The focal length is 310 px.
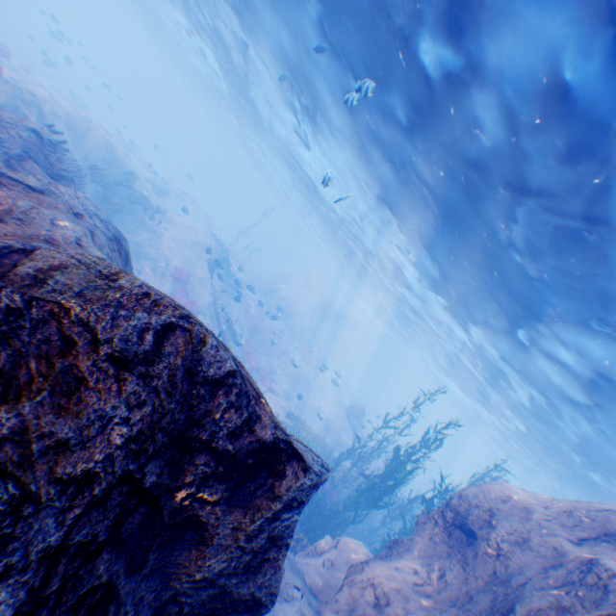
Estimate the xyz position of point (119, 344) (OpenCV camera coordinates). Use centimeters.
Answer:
(-121, 23, 198)

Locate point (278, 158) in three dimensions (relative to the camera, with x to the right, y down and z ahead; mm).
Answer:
(-2974, -15163, 31203)

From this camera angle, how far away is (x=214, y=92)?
118 ft

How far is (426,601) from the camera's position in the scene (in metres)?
5.85

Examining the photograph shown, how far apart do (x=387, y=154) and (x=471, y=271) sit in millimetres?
6369

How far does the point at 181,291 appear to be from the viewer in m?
18.8

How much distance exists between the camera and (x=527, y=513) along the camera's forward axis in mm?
6676

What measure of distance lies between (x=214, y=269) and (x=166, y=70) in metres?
63.1

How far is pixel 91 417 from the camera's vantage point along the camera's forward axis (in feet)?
5.80

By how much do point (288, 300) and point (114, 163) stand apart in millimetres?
20819

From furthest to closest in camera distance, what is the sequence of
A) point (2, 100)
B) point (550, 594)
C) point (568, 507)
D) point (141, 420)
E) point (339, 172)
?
point (339, 172) → point (2, 100) → point (568, 507) → point (550, 594) → point (141, 420)

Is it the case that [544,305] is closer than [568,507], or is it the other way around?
[568,507]

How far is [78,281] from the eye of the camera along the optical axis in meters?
2.48

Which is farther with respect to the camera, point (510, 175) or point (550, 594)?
point (510, 175)

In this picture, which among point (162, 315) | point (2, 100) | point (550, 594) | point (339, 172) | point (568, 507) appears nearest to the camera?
point (162, 315)

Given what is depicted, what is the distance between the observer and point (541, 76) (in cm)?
607

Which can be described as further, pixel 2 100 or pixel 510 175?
pixel 2 100

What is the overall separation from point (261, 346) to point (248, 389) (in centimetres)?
2544

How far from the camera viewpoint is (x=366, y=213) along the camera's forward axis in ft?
66.8

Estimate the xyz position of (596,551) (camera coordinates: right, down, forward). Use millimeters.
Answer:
(5224, 4405, 5582)

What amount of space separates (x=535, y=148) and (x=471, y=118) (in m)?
1.88

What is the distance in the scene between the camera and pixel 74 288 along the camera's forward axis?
2424 millimetres

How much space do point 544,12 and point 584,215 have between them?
14.2ft
